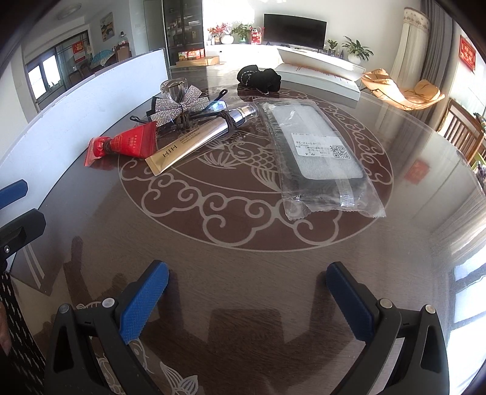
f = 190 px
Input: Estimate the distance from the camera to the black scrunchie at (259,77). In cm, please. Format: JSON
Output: {"value_cm": 27.1}
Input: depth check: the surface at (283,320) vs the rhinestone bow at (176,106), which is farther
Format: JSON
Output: {"value": "rhinestone bow at (176,106)"}
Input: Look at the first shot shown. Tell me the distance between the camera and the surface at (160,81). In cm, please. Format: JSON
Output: {"value_cm": 30.3}
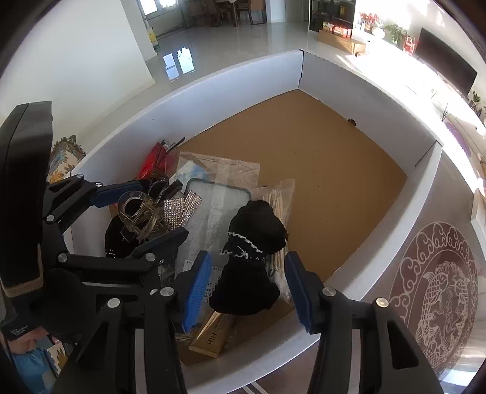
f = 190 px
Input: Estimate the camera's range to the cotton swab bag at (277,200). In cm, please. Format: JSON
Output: {"value_cm": 20.9}
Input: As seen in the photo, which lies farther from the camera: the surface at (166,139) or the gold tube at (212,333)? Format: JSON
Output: {"value": "surface at (166,139)"}
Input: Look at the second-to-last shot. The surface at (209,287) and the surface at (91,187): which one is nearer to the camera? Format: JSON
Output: {"value": "surface at (209,287)"}
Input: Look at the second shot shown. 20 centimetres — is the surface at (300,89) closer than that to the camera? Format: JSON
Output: {"value": false}
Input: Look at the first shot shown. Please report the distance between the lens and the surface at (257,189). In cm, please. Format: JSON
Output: {"value_cm": 15.3}
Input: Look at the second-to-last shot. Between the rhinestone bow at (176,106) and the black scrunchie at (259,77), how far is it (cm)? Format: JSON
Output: {"value_cm": 16.4}
